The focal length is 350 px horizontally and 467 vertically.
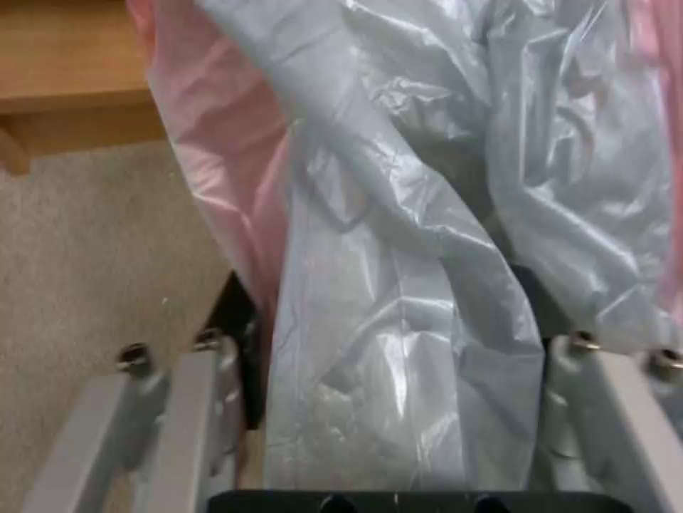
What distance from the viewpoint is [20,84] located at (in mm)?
333

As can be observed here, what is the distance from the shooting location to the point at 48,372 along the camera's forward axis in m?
0.34

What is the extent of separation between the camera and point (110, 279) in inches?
15.02

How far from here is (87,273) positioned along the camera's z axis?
37.8cm

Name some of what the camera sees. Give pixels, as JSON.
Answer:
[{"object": "garbage bag", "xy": [398, 250]}]

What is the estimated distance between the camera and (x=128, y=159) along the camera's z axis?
0.42 m

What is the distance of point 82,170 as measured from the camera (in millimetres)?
410

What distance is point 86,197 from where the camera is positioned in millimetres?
402

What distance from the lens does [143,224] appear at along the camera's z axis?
0.41m
